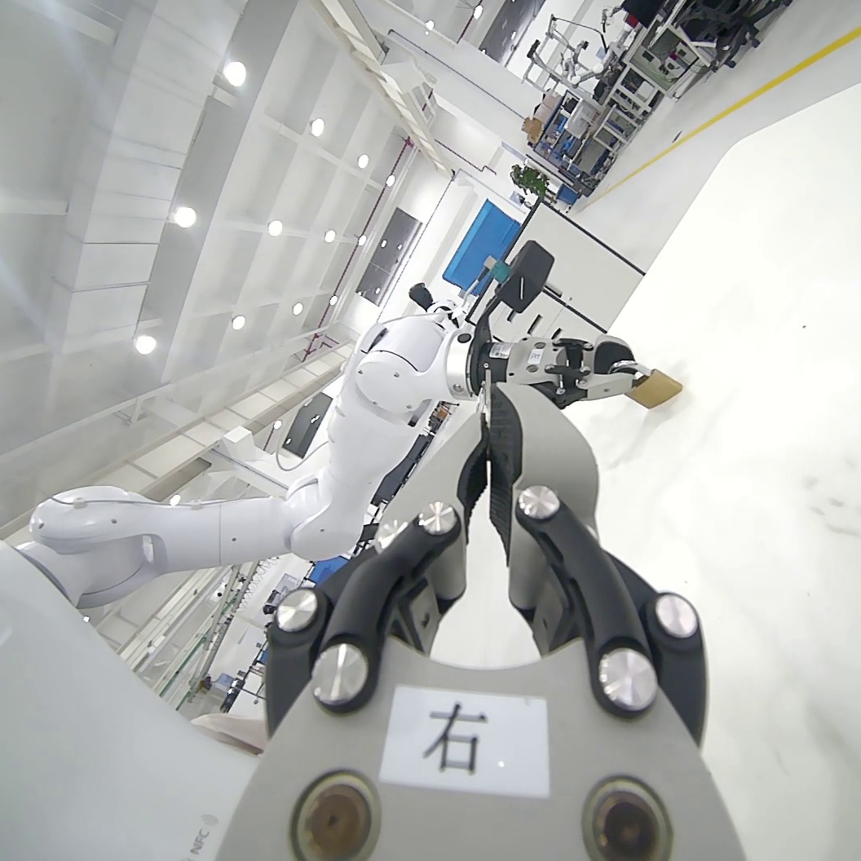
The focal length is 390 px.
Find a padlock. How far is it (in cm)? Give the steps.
Location: (657, 386)
Edge pixels: (639, 403), (670, 377)
Apparent size = sqrt((670 - 639)^2 + (403 - 377)^2) = 40 px
Real size: about 3.7 cm
Distance from the camera = focal length * real size / apparent size = 390 * 3.7 / 40 = 36.1 cm
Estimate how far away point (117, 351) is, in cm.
340.3
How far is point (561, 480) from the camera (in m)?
0.096
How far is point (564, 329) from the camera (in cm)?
189.1
